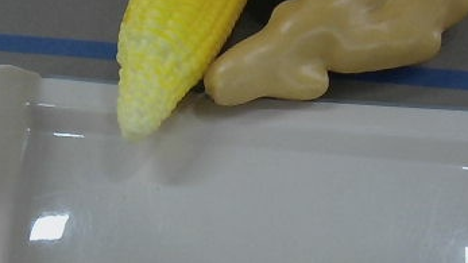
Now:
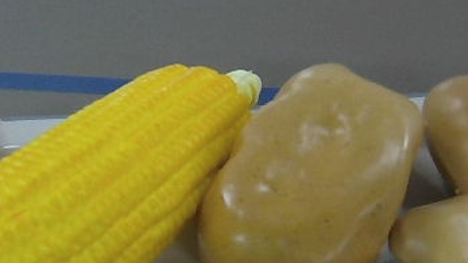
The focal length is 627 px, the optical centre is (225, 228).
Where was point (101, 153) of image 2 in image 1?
moved
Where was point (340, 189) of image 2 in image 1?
moved
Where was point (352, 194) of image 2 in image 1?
moved
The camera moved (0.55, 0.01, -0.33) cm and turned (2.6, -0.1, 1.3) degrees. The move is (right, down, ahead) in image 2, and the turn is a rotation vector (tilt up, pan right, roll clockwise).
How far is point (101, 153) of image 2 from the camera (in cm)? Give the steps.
Match in image 1: it moved, so can't triangulate
Estimated depth ≈ 17.6 cm
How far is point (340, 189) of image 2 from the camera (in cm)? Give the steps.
Match in image 1: it moved, so can't triangulate
Estimated depth ≈ 17.7 cm
